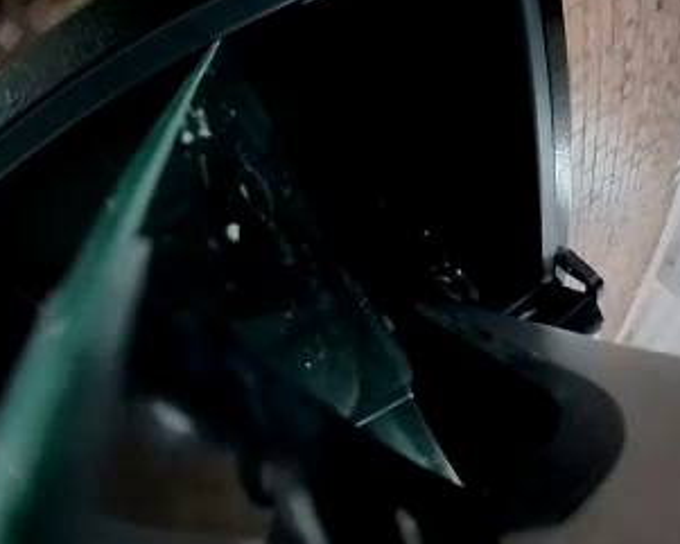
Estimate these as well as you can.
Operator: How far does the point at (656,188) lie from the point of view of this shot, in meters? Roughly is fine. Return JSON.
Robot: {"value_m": 1.19}
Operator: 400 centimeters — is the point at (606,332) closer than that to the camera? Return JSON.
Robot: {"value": true}
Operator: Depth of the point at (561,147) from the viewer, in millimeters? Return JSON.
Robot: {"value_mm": 192}
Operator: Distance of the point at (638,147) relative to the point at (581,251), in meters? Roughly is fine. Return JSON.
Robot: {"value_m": 0.48}
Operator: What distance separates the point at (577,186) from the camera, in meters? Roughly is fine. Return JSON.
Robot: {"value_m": 0.92}
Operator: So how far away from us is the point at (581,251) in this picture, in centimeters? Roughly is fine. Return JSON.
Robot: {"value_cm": 124}
